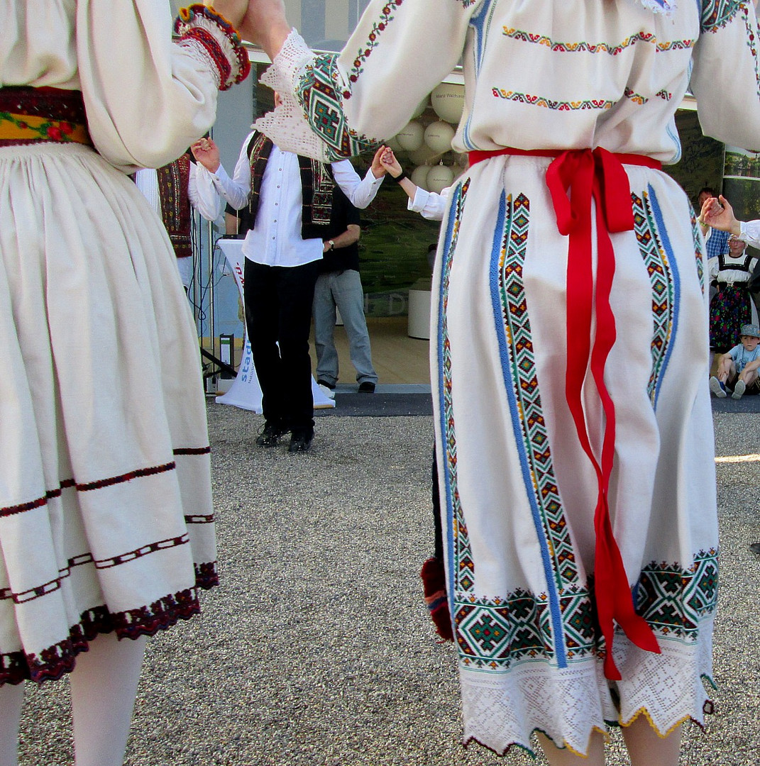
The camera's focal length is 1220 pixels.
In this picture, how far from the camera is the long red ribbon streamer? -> 6.2 feet.
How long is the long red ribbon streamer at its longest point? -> 2.7 feet.
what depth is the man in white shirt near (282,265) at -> 16.1 feet.
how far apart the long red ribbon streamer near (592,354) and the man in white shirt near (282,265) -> 10.2 feet.
